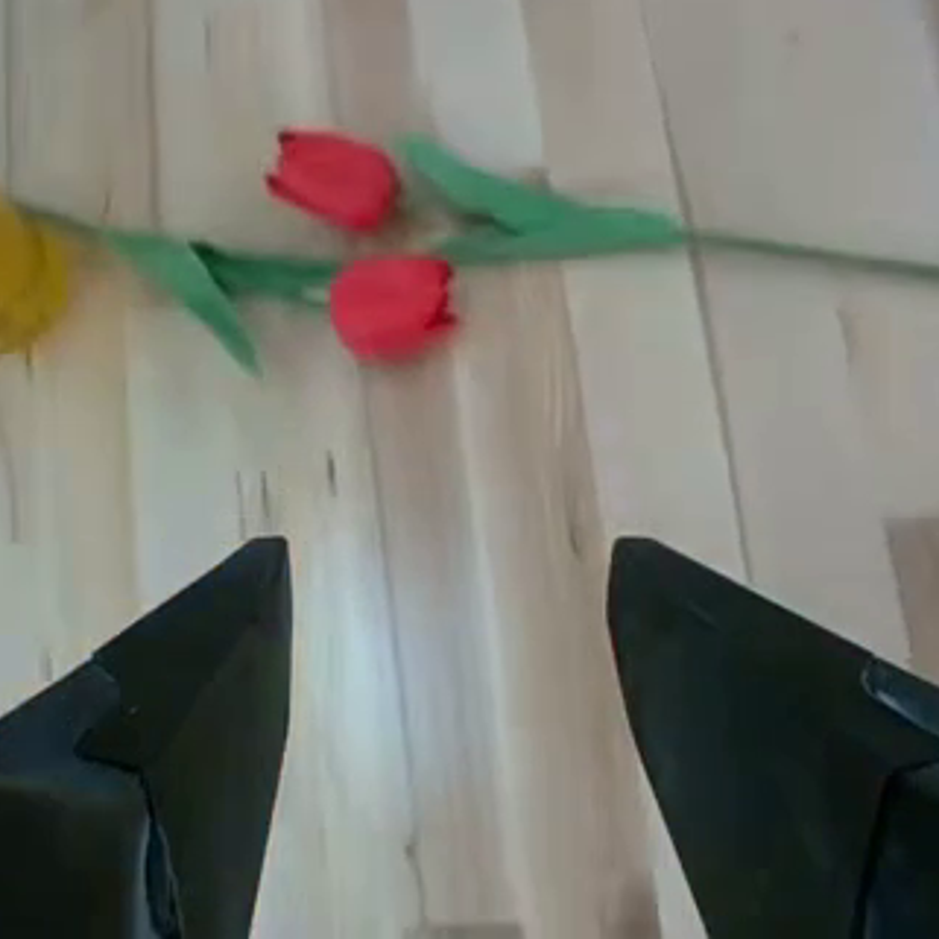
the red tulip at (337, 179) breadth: 3.1 centimeters.
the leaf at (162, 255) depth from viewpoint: 37.8 centimeters.
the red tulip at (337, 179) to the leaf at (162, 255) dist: 8.1 centimeters.
